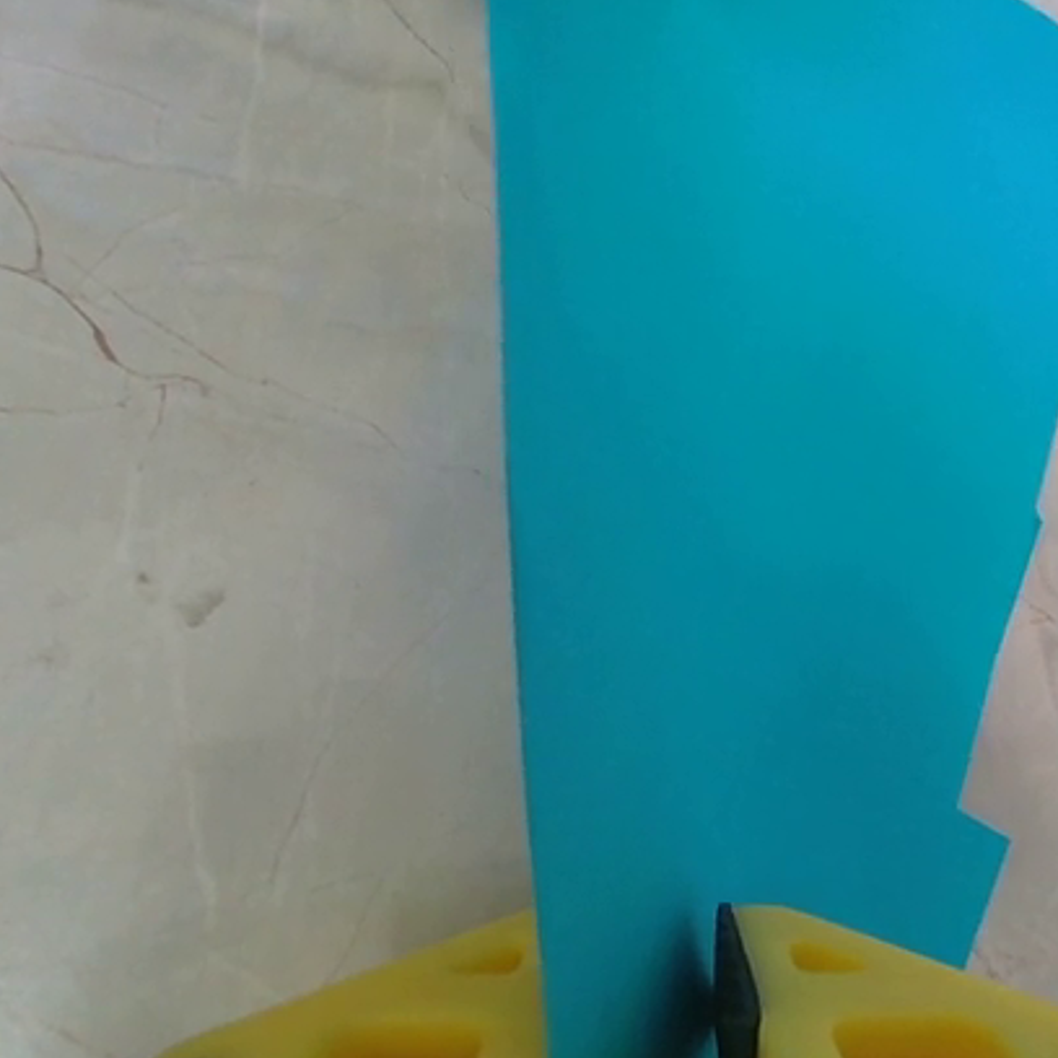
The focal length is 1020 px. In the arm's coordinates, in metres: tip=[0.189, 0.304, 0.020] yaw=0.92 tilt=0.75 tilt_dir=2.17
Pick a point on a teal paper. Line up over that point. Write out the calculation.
Teal paper: pixel (807, 182)
Spot straight below the gripper: (660, 958)
Error right in the image ≈ 0.020 m
Error up in the image ≈ 0.087 m
Image right, in the arm's axes = (cos(yaw), sin(yaw)) = (cos(0.92), sin(0.92)) = (0.606, 0.796)
Image up, in the arm's axes = (-sin(yaw), cos(yaw)) = (-0.796, 0.606)
Move = error right × image right + error up × image up = 0.020 × (0.606, 0.796) + 0.087 × (-0.796, 0.606) = (-0.057, 0.069) m
Target = tip + move = (0.189, 0.304) + (-0.057, 0.069) = (0.132, 0.373) m
Length of the move = √((-0.057)² + 0.069²) = 0.089 m
Lined up before moving (within 0.02 m)? 0.089 ≥ 0.02, so no
